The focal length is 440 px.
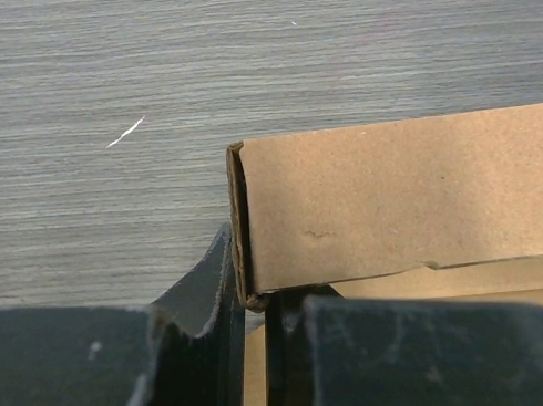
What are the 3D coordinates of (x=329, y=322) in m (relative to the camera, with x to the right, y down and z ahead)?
(0.005, 0.009, 0.034)

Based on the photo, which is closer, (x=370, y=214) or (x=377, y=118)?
(x=370, y=214)

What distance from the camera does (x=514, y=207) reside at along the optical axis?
76 mm

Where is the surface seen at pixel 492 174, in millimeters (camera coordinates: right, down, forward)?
(39, -5, 78)

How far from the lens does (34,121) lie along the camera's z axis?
0.237 meters

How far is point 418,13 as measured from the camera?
0.791 ft

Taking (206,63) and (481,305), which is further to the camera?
(206,63)

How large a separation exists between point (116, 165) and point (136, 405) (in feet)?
0.696

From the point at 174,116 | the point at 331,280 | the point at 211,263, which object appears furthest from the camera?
the point at 174,116

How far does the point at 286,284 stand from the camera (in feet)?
0.257

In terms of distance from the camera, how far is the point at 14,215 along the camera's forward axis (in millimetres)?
223

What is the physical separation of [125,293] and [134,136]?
0.270 ft

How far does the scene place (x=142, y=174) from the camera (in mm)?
225

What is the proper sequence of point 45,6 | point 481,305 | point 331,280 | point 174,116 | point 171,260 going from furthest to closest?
point 45,6 > point 174,116 > point 171,260 > point 331,280 > point 481,305

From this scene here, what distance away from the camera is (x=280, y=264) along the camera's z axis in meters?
0.079

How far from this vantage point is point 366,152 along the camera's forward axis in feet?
0.263

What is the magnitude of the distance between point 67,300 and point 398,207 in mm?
186

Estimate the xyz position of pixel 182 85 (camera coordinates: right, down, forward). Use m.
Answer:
(-0.049, -0.065, 0.238)

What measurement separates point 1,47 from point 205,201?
0.162 m

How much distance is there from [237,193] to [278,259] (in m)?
0.015

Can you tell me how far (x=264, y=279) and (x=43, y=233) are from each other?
0.596 ft

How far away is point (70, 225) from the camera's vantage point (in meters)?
0.220
